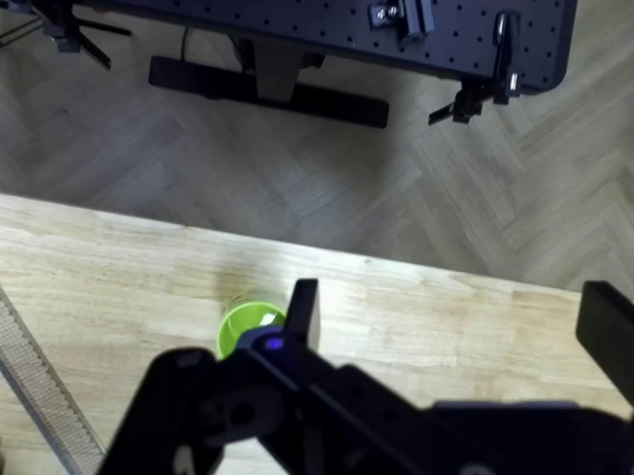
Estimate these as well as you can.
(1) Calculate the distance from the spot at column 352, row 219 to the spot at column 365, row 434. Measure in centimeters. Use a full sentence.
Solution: The distance separating the spot at column 352, row 219 and the spot at column 365, row 434 is roughly 127.4 centimeters.
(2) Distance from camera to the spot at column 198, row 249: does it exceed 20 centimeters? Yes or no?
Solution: yes
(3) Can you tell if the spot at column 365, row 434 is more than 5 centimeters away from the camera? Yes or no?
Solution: yes
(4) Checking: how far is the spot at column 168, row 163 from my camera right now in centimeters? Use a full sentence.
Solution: The spot at column 168, row 163 lies at roughly 127.3 centimeters from the camera.
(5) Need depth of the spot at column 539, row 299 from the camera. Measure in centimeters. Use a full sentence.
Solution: In this image, the depth of the spot at column 539, row 299 is roughly 67.1 centimeters.
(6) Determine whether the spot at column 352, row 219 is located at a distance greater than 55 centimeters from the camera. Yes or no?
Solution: yes
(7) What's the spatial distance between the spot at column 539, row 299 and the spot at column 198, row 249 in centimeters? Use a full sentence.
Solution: Measured point to point, the spot at column 539, row 299 and the spot at column 198, row 249 are 47.4 centimeters apart.
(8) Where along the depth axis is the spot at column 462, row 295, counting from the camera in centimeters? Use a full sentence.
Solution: The spot at column 462, row 295 appears at a camera distance of 65.8 centimeters.
